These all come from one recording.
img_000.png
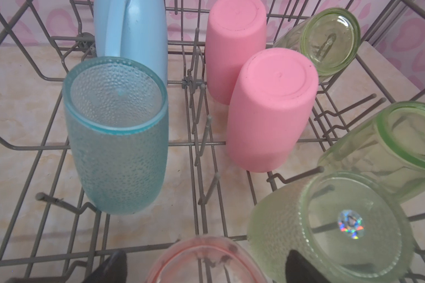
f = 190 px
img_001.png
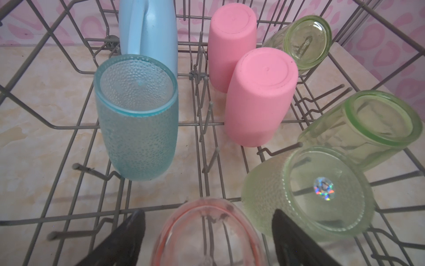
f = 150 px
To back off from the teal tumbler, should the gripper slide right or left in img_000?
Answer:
right
